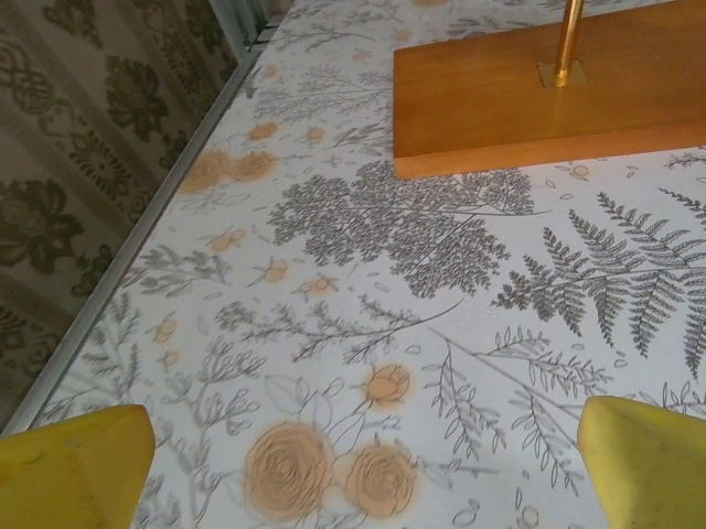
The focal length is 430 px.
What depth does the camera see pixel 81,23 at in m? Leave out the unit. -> 0.316
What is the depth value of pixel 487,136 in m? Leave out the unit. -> 0.248
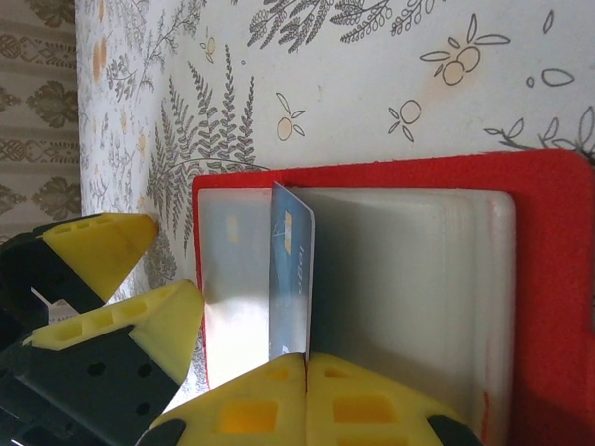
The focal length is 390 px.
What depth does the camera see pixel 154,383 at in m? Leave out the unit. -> 0.152
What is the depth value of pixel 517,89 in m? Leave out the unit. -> 0.071
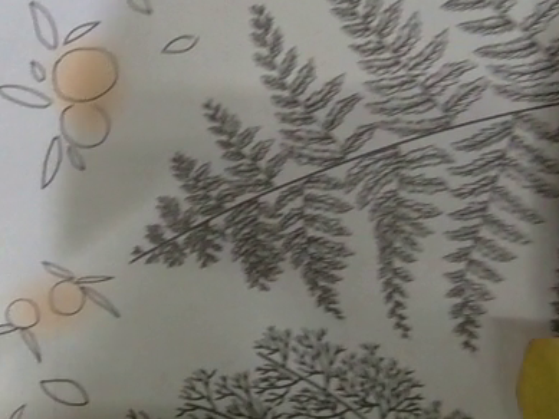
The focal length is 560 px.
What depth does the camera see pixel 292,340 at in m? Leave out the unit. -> 0.108
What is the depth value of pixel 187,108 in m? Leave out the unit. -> 0.107
